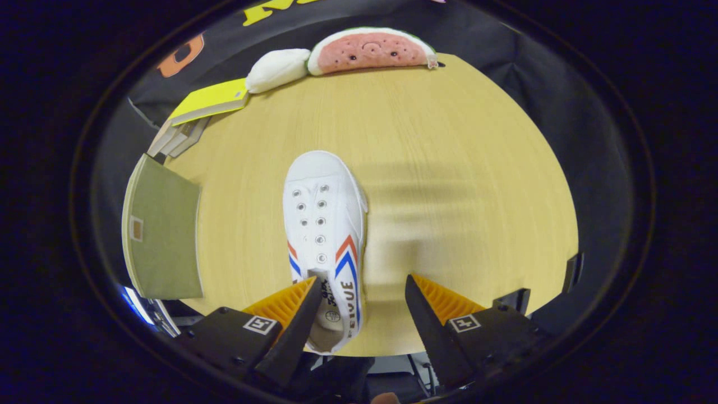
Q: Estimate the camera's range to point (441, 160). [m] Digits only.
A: 0.199
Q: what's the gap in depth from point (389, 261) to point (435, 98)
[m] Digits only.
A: 0.074
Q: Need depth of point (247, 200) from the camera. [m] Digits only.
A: 0.213
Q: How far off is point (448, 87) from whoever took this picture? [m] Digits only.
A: 0.255
